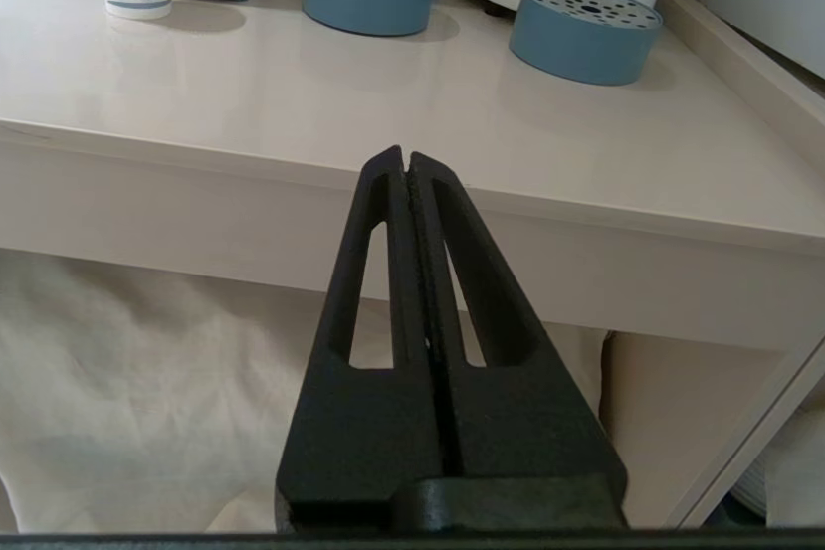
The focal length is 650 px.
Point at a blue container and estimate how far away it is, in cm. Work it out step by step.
Position in the image: (585, 31)
Edges: (516, 16), (650, 50)
Span in pixels = √((650 − 516)² + (50 − 16)²) = 138 px
Actual span ≈ 11.3 cm
Depth = focal length × actual span ÷ span in pixels = 650 × 11.3 ÷ 138 = 53.2 cm
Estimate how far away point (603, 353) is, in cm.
74.3
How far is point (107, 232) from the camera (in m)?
0.421
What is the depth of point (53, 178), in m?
0.398
